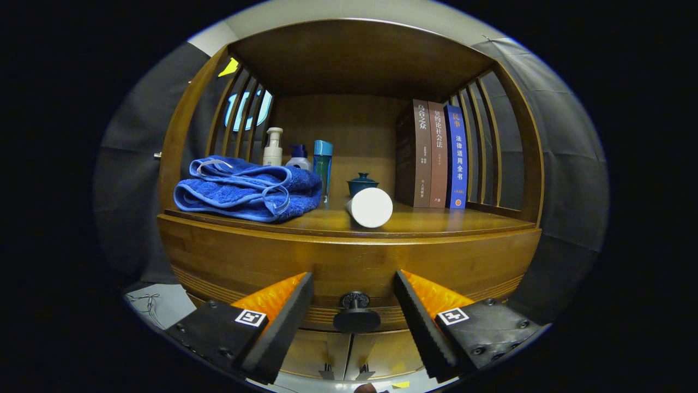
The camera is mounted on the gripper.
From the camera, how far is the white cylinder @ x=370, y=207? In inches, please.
5.9
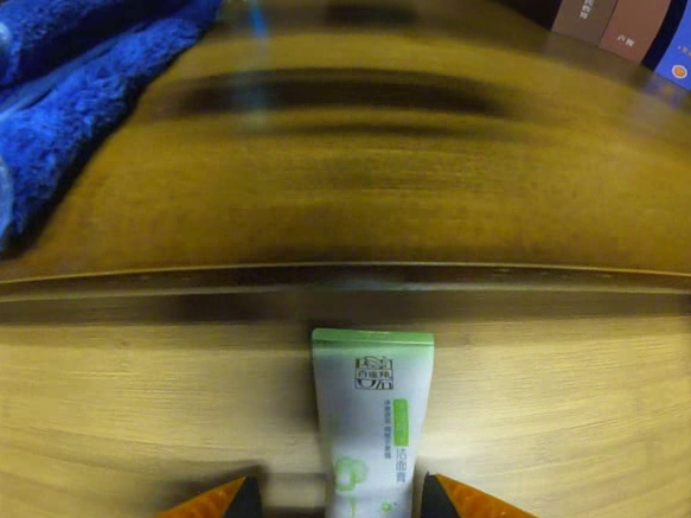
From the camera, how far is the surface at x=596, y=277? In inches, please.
2.9
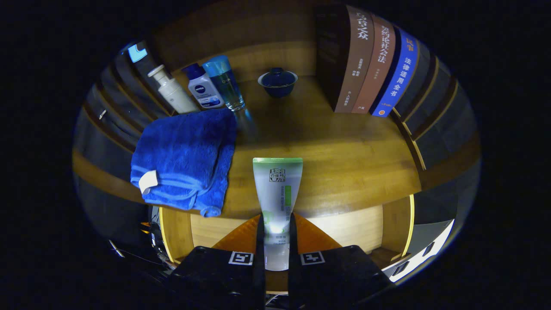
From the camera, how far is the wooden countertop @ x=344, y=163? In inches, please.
7.6
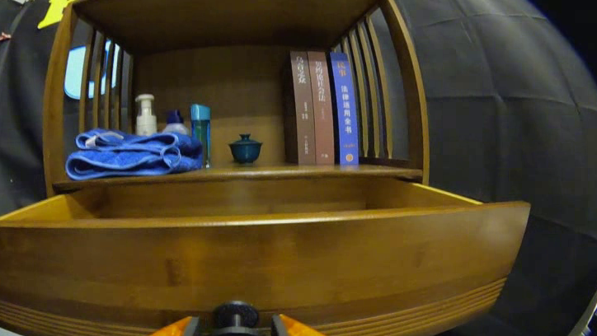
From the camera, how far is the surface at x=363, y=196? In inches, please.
17.5
